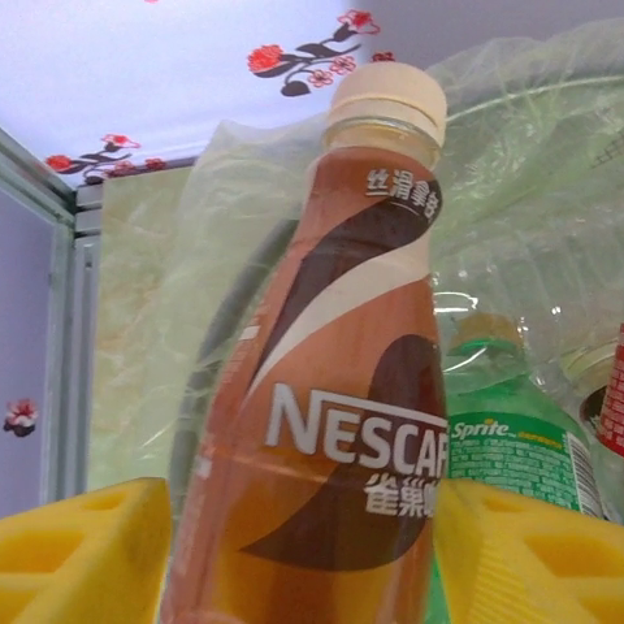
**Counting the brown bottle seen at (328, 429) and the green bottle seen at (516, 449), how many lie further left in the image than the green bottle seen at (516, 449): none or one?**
One.

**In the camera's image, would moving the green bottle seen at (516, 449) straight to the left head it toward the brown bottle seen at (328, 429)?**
Yes.

